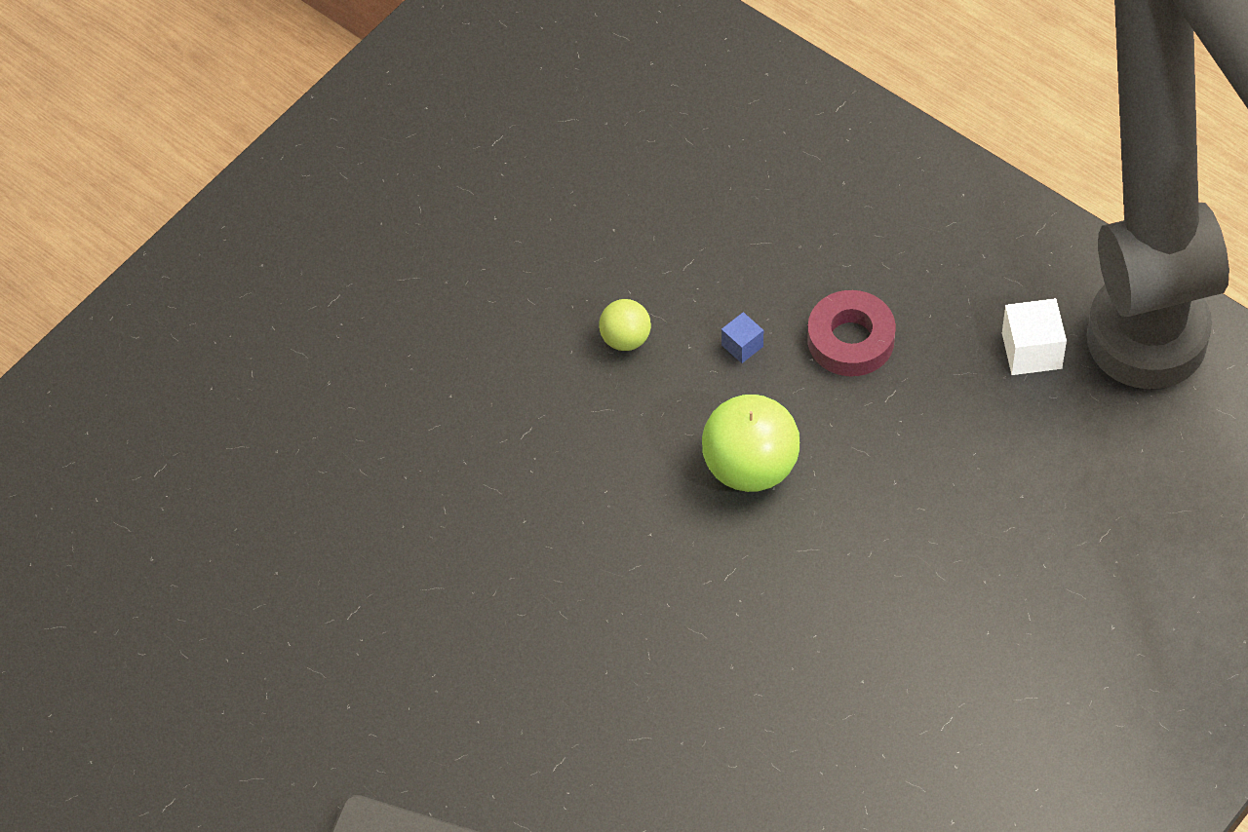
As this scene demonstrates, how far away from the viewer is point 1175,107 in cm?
221.9

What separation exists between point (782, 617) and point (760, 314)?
26.7 centimetres

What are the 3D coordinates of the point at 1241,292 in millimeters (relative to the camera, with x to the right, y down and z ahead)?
(687, -137, 3490)

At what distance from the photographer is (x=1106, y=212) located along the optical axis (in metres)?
3.552

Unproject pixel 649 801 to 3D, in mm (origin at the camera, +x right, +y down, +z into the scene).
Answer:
(18, 274, 2227)

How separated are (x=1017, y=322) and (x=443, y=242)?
45.9 cm

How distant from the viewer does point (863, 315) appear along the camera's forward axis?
242.1 cm

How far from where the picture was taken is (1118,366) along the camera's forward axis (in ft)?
7.806

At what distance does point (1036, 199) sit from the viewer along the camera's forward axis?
8.175 feet

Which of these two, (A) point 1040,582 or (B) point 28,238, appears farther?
(B) point 28,238

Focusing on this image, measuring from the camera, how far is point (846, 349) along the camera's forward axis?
2400 millimetres

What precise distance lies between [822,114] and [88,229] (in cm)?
129.8

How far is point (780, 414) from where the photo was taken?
7.617 feet

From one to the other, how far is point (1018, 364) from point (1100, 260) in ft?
0.345

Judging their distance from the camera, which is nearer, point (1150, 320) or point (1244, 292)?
point (1150, 320)

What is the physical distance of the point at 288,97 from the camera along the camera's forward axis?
12.058 ft
